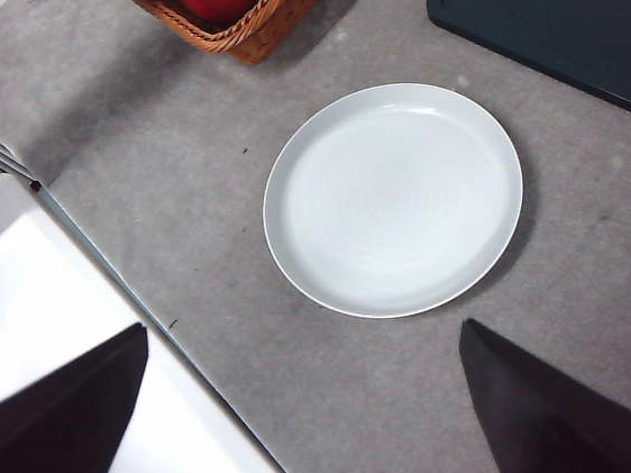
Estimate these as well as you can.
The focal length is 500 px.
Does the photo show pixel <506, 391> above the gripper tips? No.
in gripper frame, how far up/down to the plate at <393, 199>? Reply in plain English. Move the gripper 52 mm down.
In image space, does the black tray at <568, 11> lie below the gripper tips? No.
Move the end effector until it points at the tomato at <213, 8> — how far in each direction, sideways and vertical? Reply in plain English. 82 mm to the left and 80 mm up.
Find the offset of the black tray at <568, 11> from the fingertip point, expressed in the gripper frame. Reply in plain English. 201 mm to the right, 77 mm up and 312 mm forward.
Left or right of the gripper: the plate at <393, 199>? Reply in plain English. From what I can see, right.
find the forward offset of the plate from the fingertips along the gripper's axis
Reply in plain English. Close to 249 mm.
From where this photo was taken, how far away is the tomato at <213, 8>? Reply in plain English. I'd say 459 mm.
